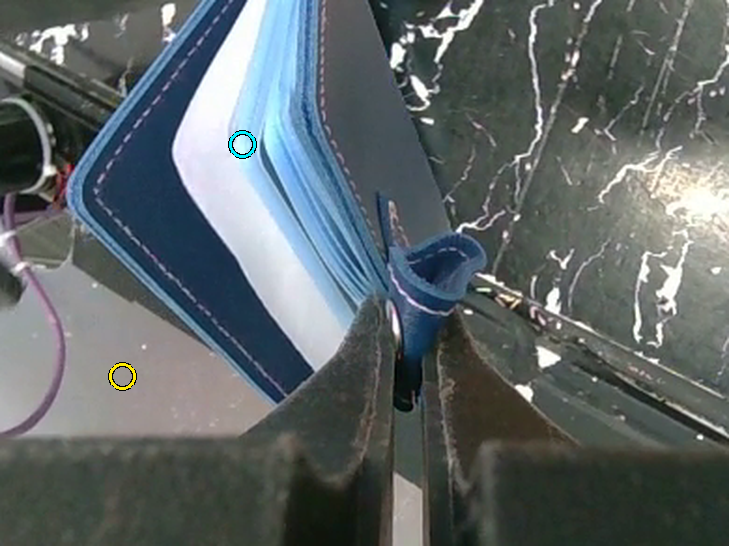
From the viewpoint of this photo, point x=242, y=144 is 118 mm away.
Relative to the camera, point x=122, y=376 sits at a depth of 558 mm.
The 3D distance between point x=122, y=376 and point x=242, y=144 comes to 477 mm.
